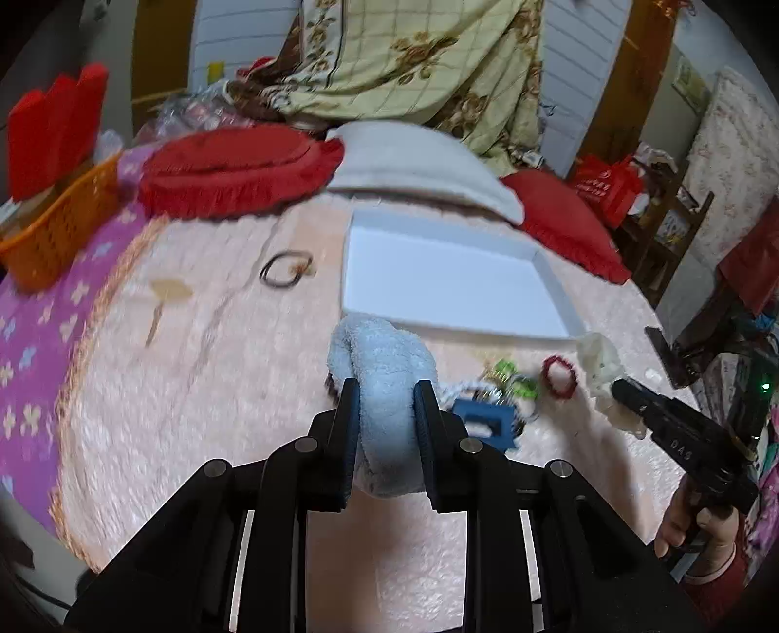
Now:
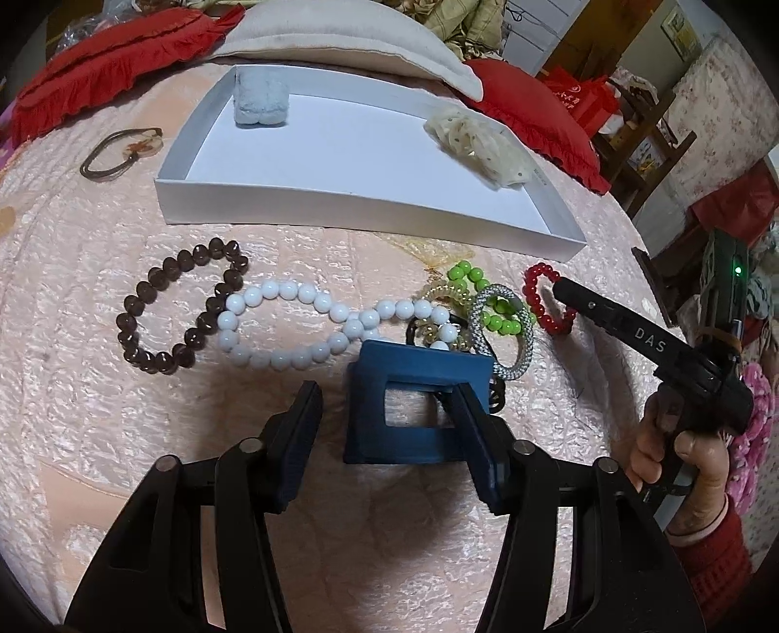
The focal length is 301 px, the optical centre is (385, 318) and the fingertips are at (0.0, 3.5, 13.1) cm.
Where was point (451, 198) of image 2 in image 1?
[499, 317]
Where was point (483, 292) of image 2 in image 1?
[514, 375]
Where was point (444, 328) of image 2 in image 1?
[492, 394]
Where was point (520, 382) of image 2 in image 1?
[533, 424]
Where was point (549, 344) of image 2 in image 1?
[555, 405]
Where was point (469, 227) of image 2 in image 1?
[508, 339]
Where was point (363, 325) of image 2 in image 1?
[453, 392]
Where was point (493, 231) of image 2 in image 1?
[523, 340]
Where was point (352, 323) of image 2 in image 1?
[449, 391]
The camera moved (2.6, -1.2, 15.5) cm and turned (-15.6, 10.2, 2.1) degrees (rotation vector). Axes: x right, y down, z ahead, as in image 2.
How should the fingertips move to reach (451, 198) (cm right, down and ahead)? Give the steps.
In image 1: (499, 317)
Lens distortion: too large to triangulate
Estimated depth ≈ 22.5 cm
Right of the camera ≈ 5.3 cm
Down from the camera ≈ -9.7 cm
From the fingertips = (right, down, depth) - fingertips = (5.3, -9.7, 22.5) - (0.0, 3.5, 13.1) = (5.3, -13.2, 9.4) cm
Between the fingers? no
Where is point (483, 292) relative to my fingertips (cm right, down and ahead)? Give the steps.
In image 1: (514, 375)
Lens distortion: too large to triangulate
Estimated depth ≈ 15.9 cm
Right of the camera ≈ 5.4 cm
Down from the camera ≈ -1.5 cm
From the fingertips = (right, down, depth) - fingertips = (5.4, -1.5, 15.9) - (0.0, 3.5, 13.1) = (5.4, -5.0, 2.8) cm
Between the fingers? no
